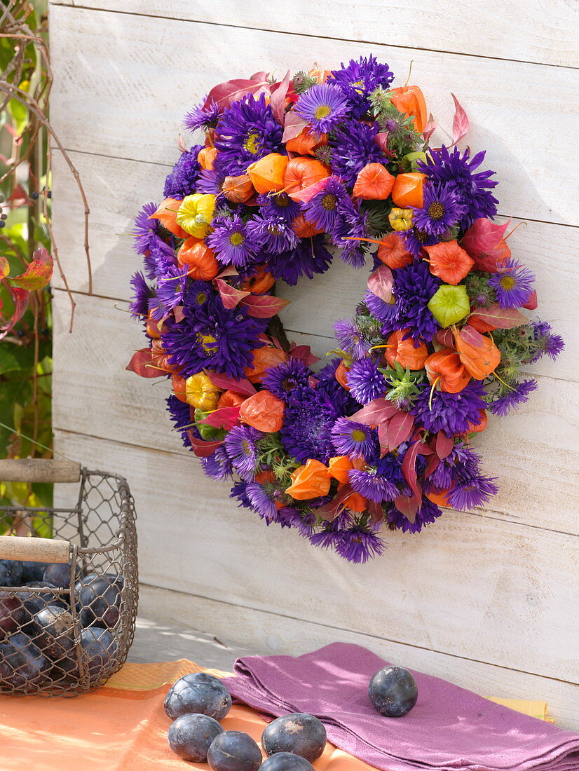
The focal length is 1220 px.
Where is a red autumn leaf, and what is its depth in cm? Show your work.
Pixel: (234, 91)
Endpoints: (203, 102), (267, 81)
Apparent size = √((267 − 203)² + (102 − 81)²) = 67 px
True size ≈ 5.3 cm
Distance from the camera = focal length × true size / apparent size = 1220 × 5.3 / 67 = 96.5 cm
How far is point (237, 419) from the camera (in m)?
0.986
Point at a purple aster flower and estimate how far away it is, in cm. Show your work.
Pixel: (212, 338)
Endpoints: (162, 339), (259, 338)
Apparent size = √((259 − 162)² + (339 − 338)²) = 97 px
True size ≈ 7.7 cm
Distance from the camera = focal length × true size / apparent size = 1220 × 7.7 / 97 = 96.8 cm
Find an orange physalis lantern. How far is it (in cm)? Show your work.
Pixel: (446, 371)
Endpoints: (432, 353), (462, 390)
Apparent size = √((462 − 432)² + (390 − 353)²) = 48 px
True size ≈ 3.5 cm
Distance from the camera = focal length × true size / apparent size = 1220 × 3.5 / 48 = 89.0 cm
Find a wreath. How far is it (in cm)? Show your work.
Pixel: (393, 338)
Endpoints: (285, 76), (381, 549)
Apparent size = √((381 − 285)² + (549 − 76)²) = 483 px
True size ≈ 37.3 cm
Distance from the camera = focal length × true size / apparent size = 1220 × 37.3 / 483 = 94.2 cm
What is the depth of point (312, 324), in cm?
103.3
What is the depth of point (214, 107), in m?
0.970
